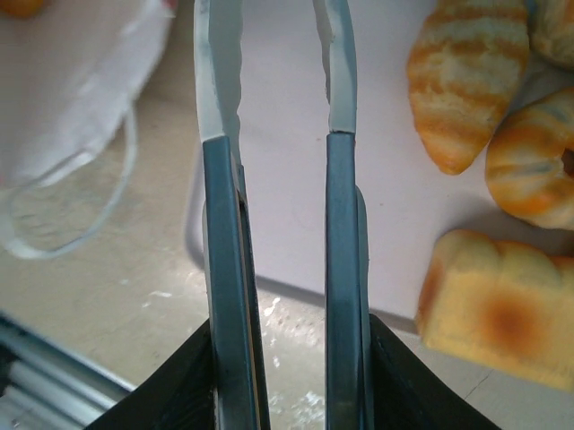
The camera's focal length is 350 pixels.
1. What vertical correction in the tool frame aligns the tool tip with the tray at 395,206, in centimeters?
Down by 4.4 cm
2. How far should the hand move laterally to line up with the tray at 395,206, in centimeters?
Right by 7.7 cm
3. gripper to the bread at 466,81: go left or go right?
Right
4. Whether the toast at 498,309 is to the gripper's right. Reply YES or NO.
YES
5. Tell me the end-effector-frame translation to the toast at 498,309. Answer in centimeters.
Right by 12.2 cm, down by 7.3 cm, forward by 8.9 cm
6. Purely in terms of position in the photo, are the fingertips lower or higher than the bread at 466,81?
Lower
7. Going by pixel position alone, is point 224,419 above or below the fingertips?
Below
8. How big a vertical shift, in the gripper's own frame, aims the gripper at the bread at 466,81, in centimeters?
Up by 4.7 cm
